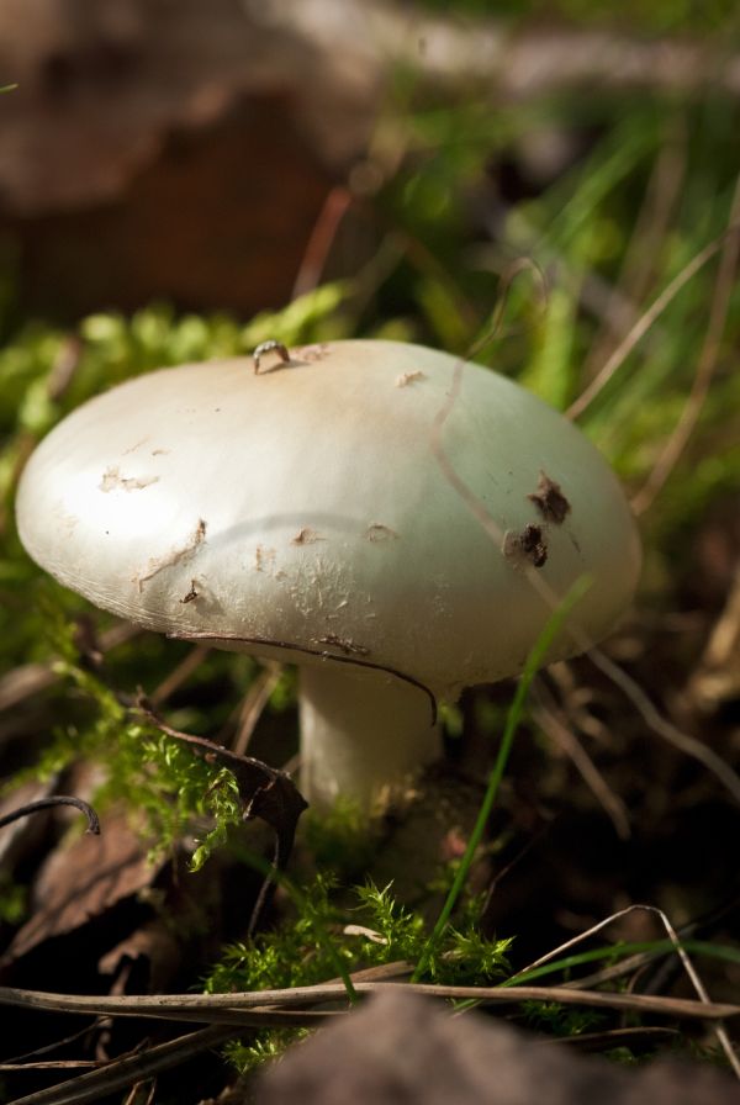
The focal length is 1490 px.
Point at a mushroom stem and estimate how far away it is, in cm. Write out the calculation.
Location: (360, 734)
Edge pixels: (338, 665), (382, 802)
Span in pixels = √((382 − 338)² + (802 − 665)²) = 144 px
Real span ≈ 1.7 cm
Distance = focal length × real span ÷ span in pixels = 1490 × 1.7 ÷ 144 = 17.6 cm
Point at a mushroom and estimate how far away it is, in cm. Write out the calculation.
Location: (338, 533)
Edge pixels: (22, 479), (634, 582)
Span in pixels = √((634 − 22)² + (582 − 479)²) = 621 px
Real span ≈ 6.4 cm
Distance = focal length × real span ÷ span in pixels = 1490 × 6.4 ÷ 621 = 15.4 cm
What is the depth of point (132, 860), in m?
0.18
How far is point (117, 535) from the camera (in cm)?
15.2
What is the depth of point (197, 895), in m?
0.18
